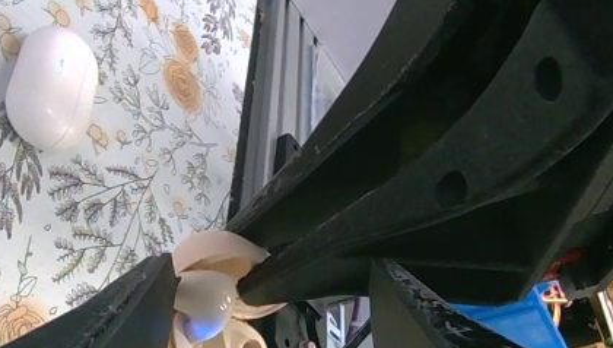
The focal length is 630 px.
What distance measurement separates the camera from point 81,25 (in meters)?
0.35

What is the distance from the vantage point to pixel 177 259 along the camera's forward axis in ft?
0.54

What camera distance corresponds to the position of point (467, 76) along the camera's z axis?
5.80 inches

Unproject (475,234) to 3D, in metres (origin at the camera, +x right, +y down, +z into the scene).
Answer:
(0.042, 0.015, 0.158)

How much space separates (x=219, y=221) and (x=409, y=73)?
0.28m

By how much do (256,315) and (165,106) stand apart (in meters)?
0.24

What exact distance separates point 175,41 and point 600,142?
1.190 ft

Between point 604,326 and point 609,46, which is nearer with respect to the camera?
point 609,46

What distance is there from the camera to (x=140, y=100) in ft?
1.23

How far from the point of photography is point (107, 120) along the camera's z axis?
33.9cm

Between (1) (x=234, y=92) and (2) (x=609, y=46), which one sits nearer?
(2) (x=609, y=46)

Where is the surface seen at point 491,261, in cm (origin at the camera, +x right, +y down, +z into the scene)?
(4.6, 2.2, 16.0)

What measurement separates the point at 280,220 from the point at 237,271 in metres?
0.02

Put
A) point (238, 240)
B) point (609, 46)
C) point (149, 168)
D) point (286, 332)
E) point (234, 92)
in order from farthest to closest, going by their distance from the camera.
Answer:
point (234, 92) → point (286, 332) → point (149, 168) → point (238, 240) → point (609, 46)

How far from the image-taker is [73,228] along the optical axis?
0.29 m

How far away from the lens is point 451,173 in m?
0.13

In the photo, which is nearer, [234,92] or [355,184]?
[355,184]

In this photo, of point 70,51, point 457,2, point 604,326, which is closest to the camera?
point 457,2

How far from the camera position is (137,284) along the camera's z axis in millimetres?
118

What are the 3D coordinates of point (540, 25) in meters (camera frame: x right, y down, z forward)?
(0.038, -0.024, 0.105)

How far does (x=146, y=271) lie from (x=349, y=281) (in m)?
0.06

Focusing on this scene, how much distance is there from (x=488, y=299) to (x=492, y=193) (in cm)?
6.3

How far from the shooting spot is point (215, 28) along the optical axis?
498 mm
